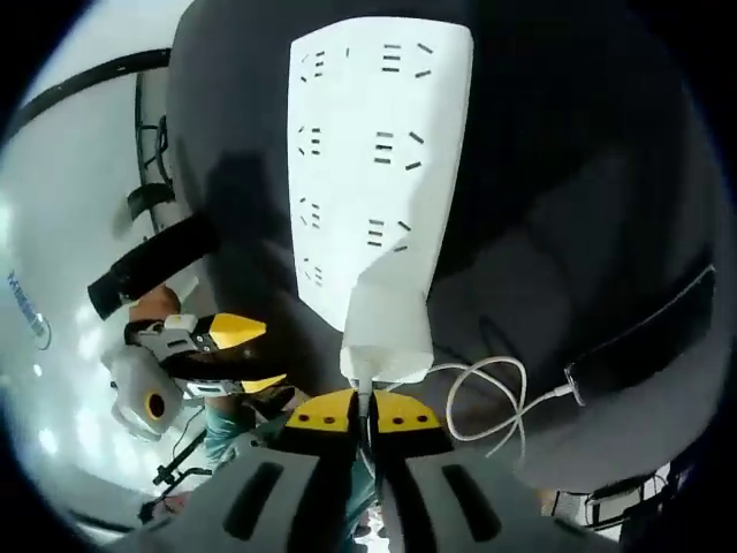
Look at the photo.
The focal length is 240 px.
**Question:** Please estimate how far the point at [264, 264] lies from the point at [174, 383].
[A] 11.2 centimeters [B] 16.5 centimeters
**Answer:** B

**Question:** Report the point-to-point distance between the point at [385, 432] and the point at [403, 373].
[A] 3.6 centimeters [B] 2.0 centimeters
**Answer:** A

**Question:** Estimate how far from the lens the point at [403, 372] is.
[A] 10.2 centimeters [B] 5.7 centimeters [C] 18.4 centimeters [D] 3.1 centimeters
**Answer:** A

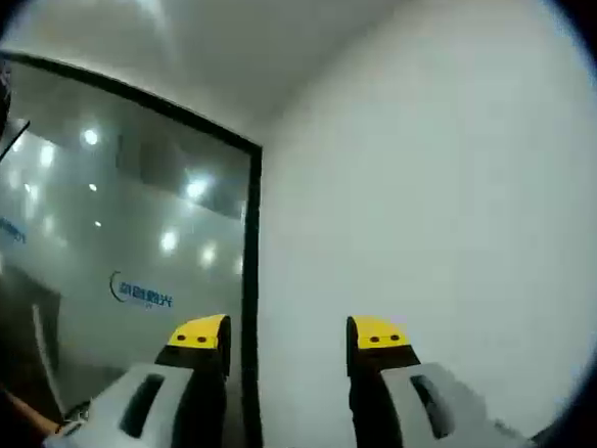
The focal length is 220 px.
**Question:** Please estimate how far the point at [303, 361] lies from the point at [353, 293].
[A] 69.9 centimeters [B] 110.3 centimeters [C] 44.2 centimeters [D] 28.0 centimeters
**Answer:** D

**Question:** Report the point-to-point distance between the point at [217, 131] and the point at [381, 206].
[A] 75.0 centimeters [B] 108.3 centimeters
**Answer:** B

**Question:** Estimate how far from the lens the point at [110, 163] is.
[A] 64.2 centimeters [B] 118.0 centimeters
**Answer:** A

